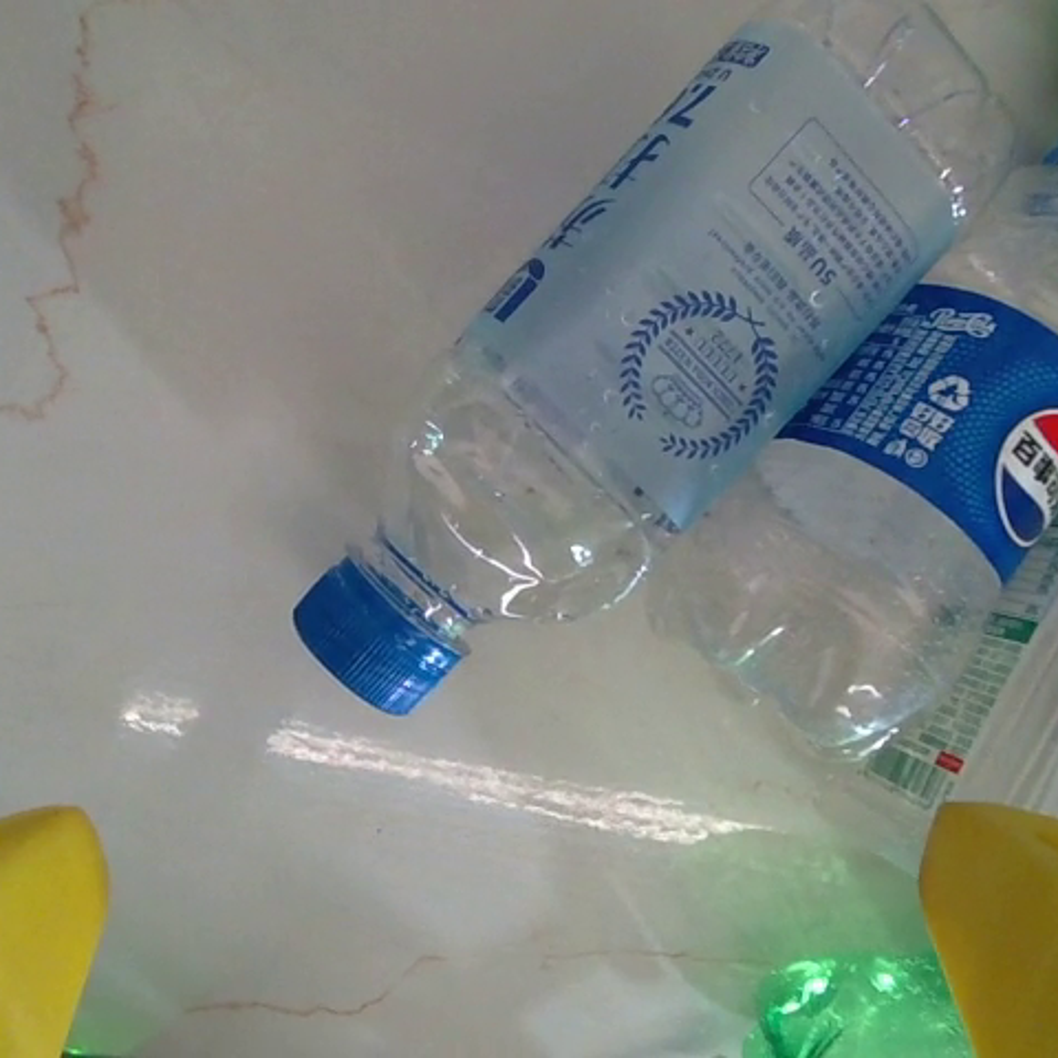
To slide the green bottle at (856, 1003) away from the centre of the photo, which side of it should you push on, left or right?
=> left
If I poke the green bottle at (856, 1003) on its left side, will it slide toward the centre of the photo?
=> no
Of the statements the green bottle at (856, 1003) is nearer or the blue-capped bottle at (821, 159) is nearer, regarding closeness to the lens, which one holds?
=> the blue-capped bottle is nearer
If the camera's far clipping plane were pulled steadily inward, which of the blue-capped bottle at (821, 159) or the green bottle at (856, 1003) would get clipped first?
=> the green bottle
